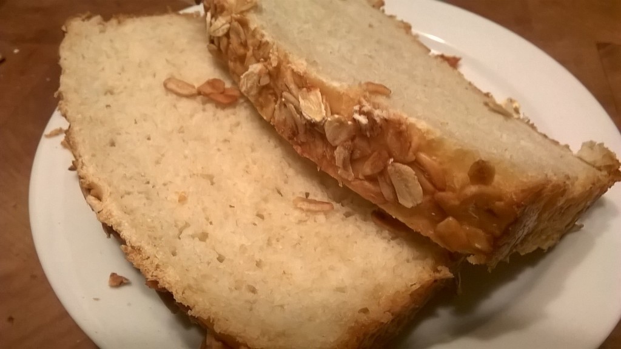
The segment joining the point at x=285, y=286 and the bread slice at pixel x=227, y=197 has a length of 31 millimetres.
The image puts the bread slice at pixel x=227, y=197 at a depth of 185 millimetres.
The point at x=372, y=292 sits 169 millimetres from the camera.
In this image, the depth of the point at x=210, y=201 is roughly 183 millimetres.
